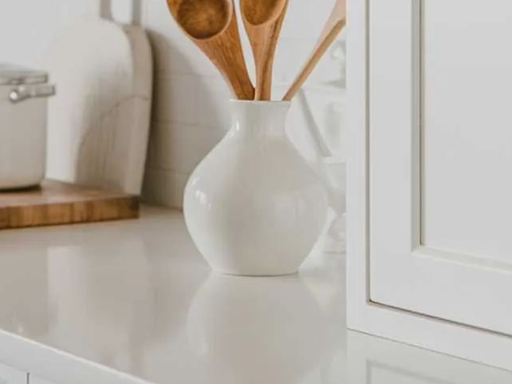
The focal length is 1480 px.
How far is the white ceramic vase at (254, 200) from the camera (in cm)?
175.0
